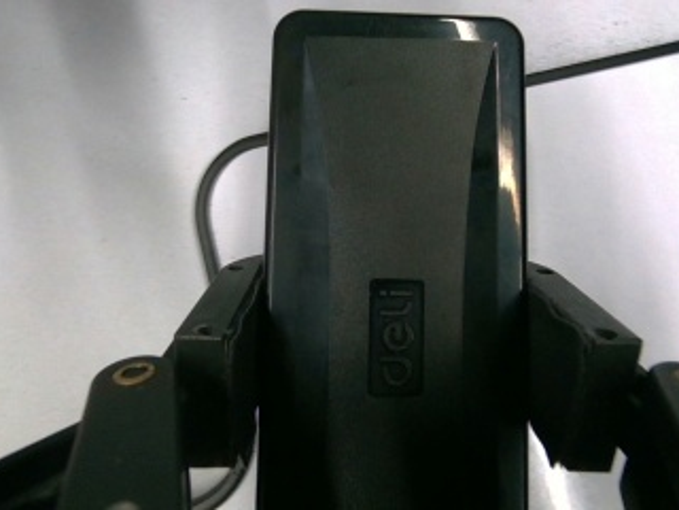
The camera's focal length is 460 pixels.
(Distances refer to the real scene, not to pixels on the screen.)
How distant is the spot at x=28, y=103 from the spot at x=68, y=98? Approx. 0.4 inches.
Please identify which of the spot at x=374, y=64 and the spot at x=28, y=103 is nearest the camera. The spot at x=374, y=64.
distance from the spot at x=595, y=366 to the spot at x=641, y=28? Approx. 4.5 inches.
